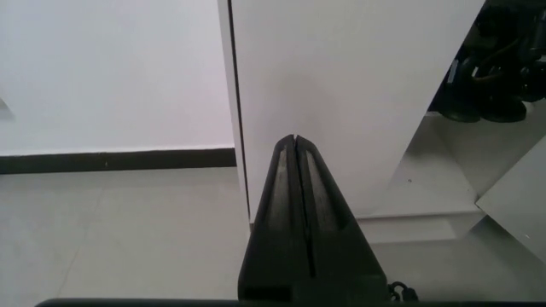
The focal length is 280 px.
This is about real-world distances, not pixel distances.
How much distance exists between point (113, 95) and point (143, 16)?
0.569 ft

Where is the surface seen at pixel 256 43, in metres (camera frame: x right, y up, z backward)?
(-0.013, 0.096, -0.234)

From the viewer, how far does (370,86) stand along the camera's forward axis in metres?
0.273

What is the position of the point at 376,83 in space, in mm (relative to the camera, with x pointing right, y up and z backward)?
(103, 73, -271)

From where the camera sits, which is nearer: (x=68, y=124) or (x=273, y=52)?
(x=273, y=52)

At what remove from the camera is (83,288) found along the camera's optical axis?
0.508 m

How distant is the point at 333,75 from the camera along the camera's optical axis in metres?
0.262

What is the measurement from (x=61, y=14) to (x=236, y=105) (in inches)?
14.69

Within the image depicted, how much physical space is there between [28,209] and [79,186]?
10.6 cm

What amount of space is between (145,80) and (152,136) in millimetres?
135

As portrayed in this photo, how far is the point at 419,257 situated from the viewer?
56.2 cm

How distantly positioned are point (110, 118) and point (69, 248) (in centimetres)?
27.3

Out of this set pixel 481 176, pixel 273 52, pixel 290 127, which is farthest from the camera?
pixel 481 176

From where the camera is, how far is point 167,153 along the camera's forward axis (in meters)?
0.630

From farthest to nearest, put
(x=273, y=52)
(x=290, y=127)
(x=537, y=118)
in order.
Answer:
(x=537, y=118) > (x=290, y=127) > (x=273, y=52)

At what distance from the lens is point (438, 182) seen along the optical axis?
1.681ft

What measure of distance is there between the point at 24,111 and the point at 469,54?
0.768m

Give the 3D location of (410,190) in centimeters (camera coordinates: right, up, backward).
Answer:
(25.2, -6.0, -50.1)

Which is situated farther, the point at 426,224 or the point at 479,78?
the point at 426,224

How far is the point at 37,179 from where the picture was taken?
65.1 cm

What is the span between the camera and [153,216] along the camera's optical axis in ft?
1.952

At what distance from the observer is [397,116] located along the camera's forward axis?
0.304 m

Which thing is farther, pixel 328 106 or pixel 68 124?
pixel 68 124
